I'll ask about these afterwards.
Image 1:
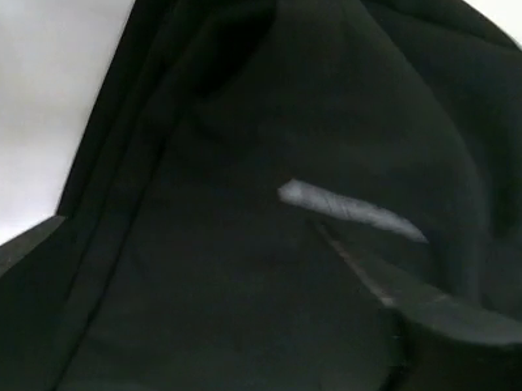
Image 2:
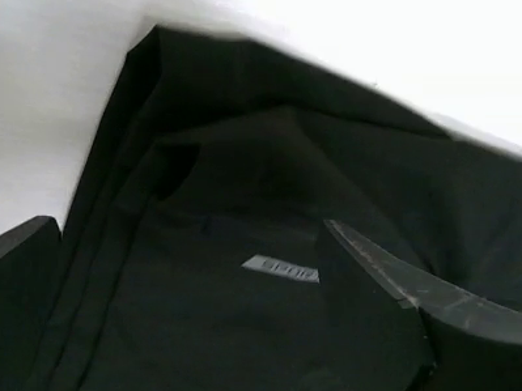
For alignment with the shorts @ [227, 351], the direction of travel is right.
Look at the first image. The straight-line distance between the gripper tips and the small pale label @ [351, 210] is 10.0 centimeters.
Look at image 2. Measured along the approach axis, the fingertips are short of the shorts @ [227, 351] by 1.3 centimeters.
